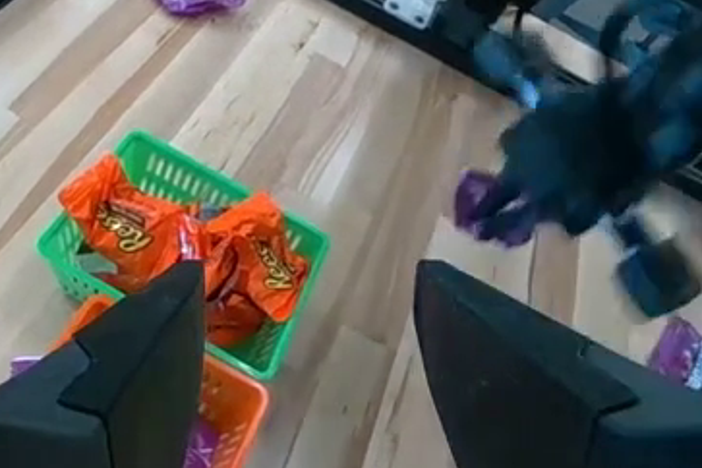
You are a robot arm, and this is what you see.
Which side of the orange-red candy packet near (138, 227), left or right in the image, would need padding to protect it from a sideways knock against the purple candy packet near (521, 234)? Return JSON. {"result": "right"}
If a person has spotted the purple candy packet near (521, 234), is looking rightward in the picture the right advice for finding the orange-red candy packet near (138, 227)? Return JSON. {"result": "no"}
